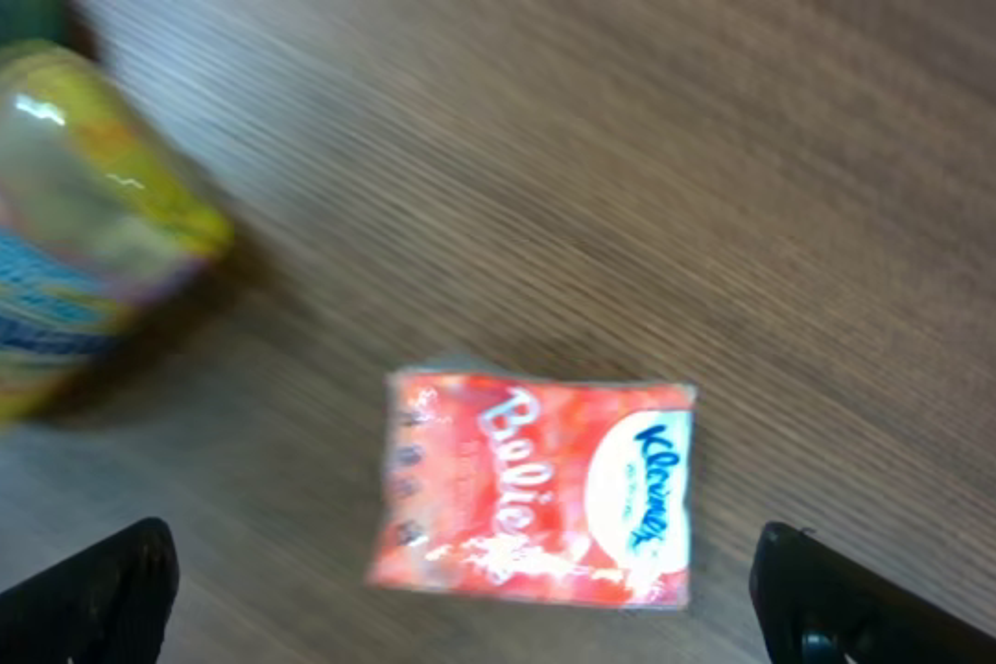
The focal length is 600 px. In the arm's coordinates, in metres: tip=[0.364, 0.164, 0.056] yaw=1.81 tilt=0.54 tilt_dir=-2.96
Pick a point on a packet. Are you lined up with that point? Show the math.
Packet: pixel (537, 463)
Going straight down, the gripper lands at: (458, 507)
Offset right in the image: about 0.017 m
Offset up in the image: about 0.010 m
Image right, in the arm's axes = (cos(yaw), sin(yaw)) = (cos(1.81), sin(1.81)) = (-0.237, 0.972)
Image up, in the arm's axes = (-sin(yaw), cos(yaw)) = (-0.972, -0.237)
Move = offset right * image right + offset up * image up = 0.017 * (-0.237, 0.972) + 0.010 * (-0.972, -0.237) = (-0.014, 0.014) m
New position = tip + move = (0.364, 0.164) + (-0.014, 0.014) = (0.350, 0.178) m
Length of the move = sqrt((-0.014)^2 + 0.014^2) = 0.01980 m
Lined up (within 0.02 m)? 0.01980 < 0.02, so yes
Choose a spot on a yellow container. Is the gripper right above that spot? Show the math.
Yellow container: pixel (50, 224)
Going straight down, the gripper lands at: (458, 507)
Offset right in the image: about -0.085 m
Offset up in the image: about 0.059 m
Image right, in the arm's axes = (cos(yaw), sin(yaw)) = (cos(1.81), sin(1.81)) = (-0.237, 0.972)
Image up, in the arm's axes = (-sin(yaw), cos(yaw)) = (-0.972, -0.237)
Move = offset right * image right + offset up * image up = -0.085 * (-0.237, 0.972) + 0.059 * (-0.972, -0.237) = (-0.037, -0.097) m
New position = tip + move = (0.364, 0.164) + (-0.037, -0.097) = (0.327, 0.067) m
Length of the move = sqrt((-0.037)^2 + (-0.097)^2) = 0.104 m
Lined up (within 0.02 m)? 0.104 >= 0.02, so no
